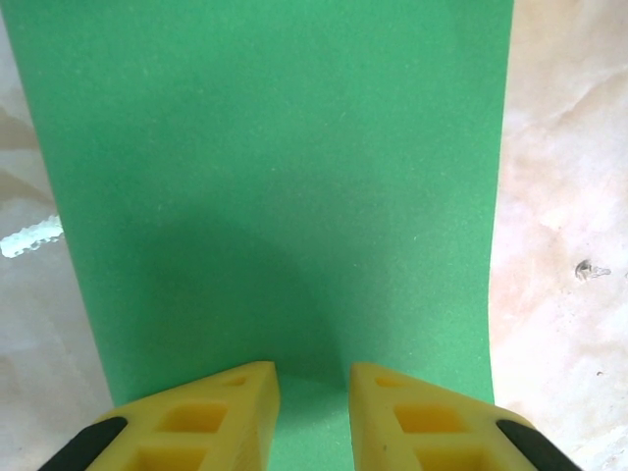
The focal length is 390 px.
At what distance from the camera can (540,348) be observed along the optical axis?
111 millimetres

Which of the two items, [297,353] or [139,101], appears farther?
[297,353]

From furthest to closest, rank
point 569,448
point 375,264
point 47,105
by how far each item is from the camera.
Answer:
point 569,448
point 375,264
point 47,105

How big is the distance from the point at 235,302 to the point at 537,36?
91 mm

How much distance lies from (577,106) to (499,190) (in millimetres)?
28

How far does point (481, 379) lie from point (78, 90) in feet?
0.392

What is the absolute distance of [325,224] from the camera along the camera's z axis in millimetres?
87

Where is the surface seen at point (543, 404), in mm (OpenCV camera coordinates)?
(72, 51, 117)

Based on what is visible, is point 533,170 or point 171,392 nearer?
point 171,392

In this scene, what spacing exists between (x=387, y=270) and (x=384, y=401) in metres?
0.032

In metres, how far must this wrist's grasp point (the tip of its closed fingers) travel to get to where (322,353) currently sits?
0.007

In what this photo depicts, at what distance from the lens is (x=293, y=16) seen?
0.245 feet

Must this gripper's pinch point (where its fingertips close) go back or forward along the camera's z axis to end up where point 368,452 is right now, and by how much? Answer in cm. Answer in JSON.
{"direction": "back", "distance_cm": 2.4}

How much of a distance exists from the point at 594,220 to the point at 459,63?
59mm

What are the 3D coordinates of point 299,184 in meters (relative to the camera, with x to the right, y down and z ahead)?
(-0.002, -0.012, 0.083)

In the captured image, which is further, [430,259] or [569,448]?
[569,448]

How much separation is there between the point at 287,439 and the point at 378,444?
0.045 meters

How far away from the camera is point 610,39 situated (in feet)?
0.300

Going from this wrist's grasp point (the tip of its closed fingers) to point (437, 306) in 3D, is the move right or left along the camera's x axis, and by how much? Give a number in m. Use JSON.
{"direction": "right", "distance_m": 0.033}

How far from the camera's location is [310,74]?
7.8cm

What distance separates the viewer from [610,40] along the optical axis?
92 mm

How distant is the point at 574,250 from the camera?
0.344ft

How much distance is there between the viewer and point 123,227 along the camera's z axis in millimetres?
77

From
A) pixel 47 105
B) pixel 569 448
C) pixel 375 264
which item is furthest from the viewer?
pixel 569 448

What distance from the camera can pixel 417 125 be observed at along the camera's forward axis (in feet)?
0.282

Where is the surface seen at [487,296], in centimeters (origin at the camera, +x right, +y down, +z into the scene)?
(4.8, 1.5, 10.2)

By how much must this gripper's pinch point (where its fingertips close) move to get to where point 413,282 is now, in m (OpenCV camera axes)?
(0.025, -0.024, 0.002)
